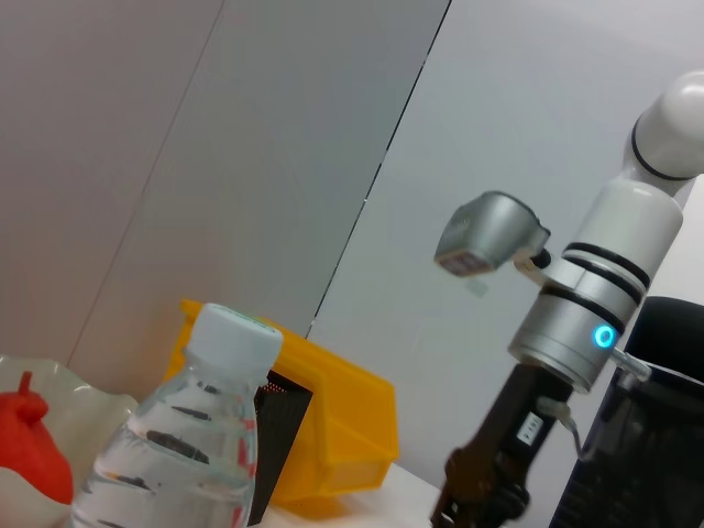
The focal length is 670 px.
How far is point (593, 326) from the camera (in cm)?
47.4
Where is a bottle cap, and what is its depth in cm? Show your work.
Position in the image: (235, 343)
Edges: (194, 328), (274, 361)
Size in the image = sqrt((274 - 194)**2 + (361 - 328)**2) = 87 px
Actual size ~ 3.0 cm
Distance = focal length * actual size / size in the image = 670 * 3.0 / 87 = 23.1 cm
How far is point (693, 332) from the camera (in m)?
1.71
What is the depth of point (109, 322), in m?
0.64
